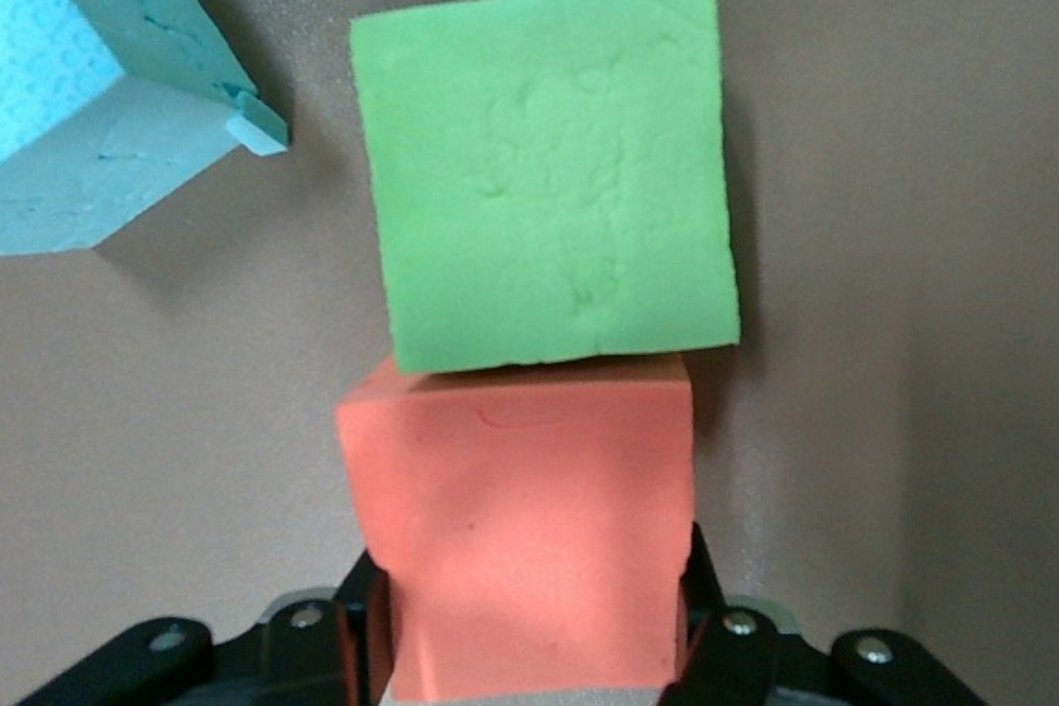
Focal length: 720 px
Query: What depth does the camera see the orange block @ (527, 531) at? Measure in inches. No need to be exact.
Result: Roughly 5 inches from the viewpoint.
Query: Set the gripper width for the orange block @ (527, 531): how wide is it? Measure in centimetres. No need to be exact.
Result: roughly 6 centimetres
